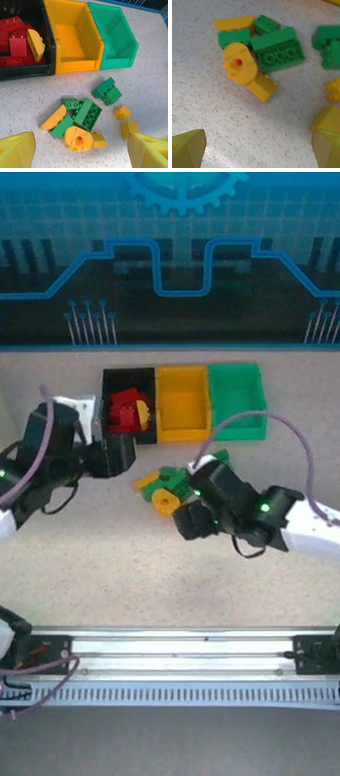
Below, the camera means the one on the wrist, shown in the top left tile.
(1) If the gripper were to line up with the bins near (72, 67), would it shift left or right?
Solution: Relative to the end effector, the bins near (72, 67) falls on the left.
(2) What distance along the pointing axis separates the jaws from the bins near (72, 67)? I need it in inches. Round it.
Solution: The forward distance from the fingertips along the gripper's pointing direction to the bins near (72, 67) is 10 inches.
